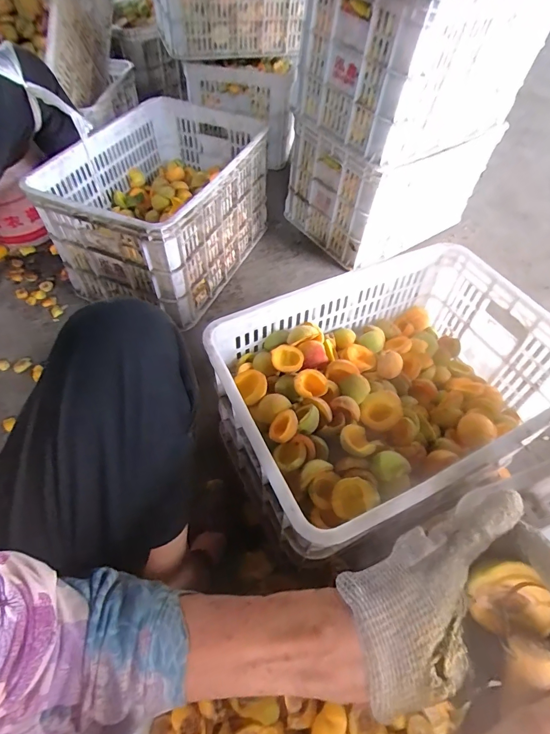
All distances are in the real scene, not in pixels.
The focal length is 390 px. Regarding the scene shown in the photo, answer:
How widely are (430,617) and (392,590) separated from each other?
0.023m

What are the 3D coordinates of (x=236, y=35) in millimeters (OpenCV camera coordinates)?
(-115, -1004, 1180)

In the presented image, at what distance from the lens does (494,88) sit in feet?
2.823

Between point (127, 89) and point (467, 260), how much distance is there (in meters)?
1.054

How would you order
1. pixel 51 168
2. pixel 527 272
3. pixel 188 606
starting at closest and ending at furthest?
pixel 188 606 < pixel 51 168 < pixel 527 272

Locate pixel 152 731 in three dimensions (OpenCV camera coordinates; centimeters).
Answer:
(-11.9, 35.2, 36.9)

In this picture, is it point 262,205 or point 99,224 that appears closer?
point 99,224

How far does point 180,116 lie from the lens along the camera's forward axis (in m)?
1.018

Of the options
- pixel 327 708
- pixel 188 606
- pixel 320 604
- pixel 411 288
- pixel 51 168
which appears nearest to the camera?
pixel 320 604

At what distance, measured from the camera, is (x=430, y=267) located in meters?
0.717

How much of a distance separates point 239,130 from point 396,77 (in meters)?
0.464

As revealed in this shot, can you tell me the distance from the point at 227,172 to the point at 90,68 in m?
0.493

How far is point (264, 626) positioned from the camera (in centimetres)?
23.3

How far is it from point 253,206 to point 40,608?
973mm

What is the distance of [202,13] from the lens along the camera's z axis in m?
1.013

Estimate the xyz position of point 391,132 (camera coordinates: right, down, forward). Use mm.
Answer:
(237, -478, 792)

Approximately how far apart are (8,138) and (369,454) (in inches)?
38.64

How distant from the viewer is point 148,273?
31.63 inches

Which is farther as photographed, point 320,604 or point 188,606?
point 188,606

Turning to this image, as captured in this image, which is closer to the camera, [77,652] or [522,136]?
[77,652]

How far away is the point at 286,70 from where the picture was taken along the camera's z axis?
1287 millimetres

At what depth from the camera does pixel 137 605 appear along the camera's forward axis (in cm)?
26.6

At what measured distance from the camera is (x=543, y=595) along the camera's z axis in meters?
0.209
